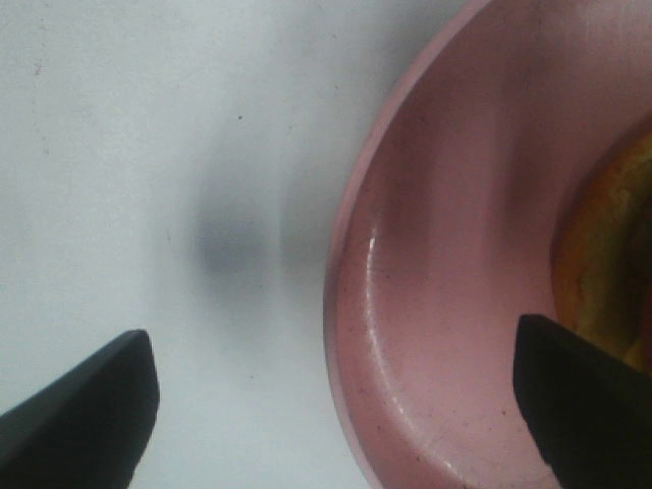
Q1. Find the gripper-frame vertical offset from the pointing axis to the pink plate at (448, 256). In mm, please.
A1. In the wrist camera image, the vertical offset of the pink plate at (448, 256) from the gripper's pointing line is 10 mm up.

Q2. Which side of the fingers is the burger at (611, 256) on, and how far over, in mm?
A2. The sideways correction needed to align the end effector with the burger at (611, 256) is 82 mm to the right.

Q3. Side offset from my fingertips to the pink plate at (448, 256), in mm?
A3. Lining my fingers up with the pink plate at (448, 256) takes a sideways move of 37 mm to the right.

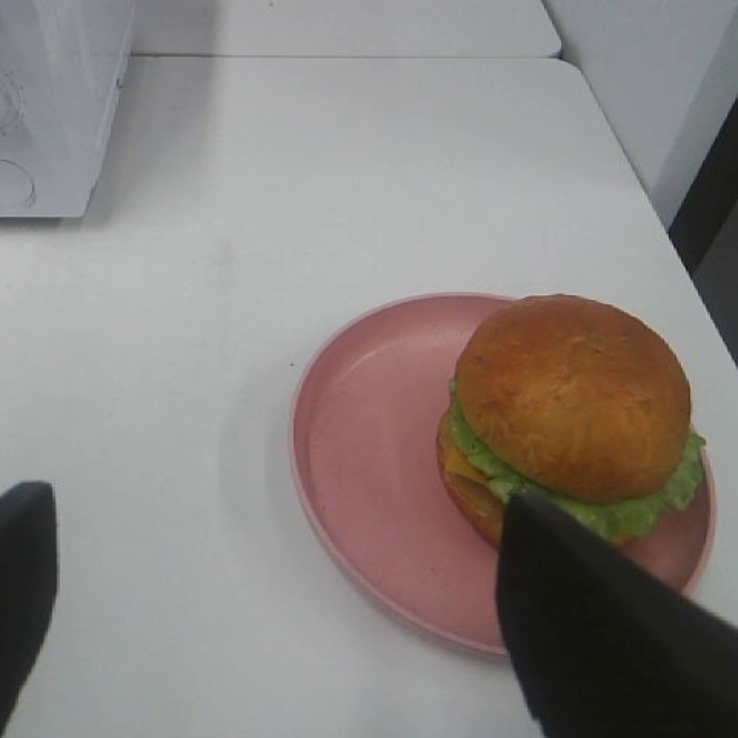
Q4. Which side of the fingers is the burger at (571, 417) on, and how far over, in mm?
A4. The sideways correction needed to align the end effector with the burger at (571, 417) is 122 mm to the right.

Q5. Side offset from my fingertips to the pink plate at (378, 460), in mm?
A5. Lining my fingers up with the pink plate at (378, 460) takes a sideways move of 53 mm to the right.

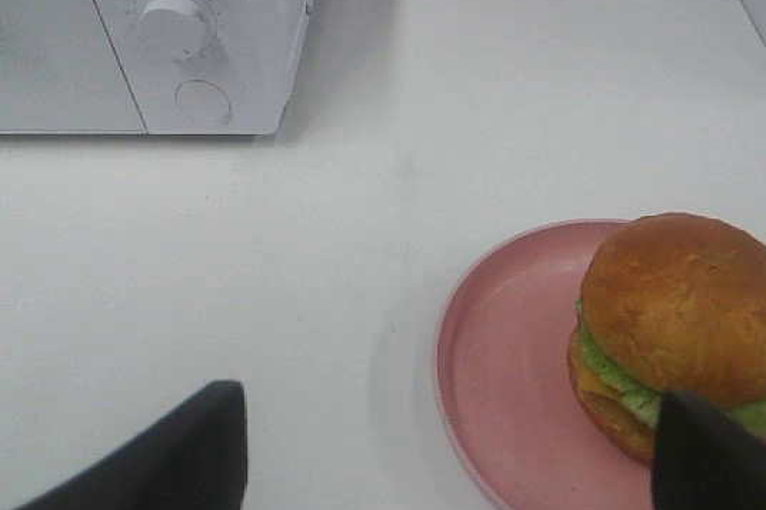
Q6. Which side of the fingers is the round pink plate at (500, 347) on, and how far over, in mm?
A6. The sideways correction needed to align the end effector with the round pink plate at (500, 347) is 30 mm to the right.

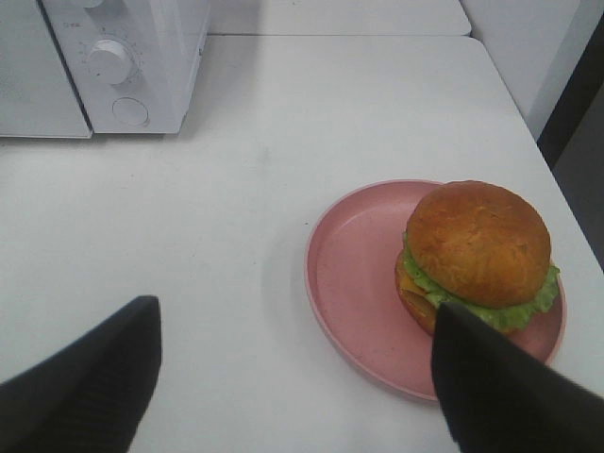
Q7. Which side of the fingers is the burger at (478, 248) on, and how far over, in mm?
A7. The sideways correction needed to align the end effector with the burger at (478, 248) is 124 mm to the right.

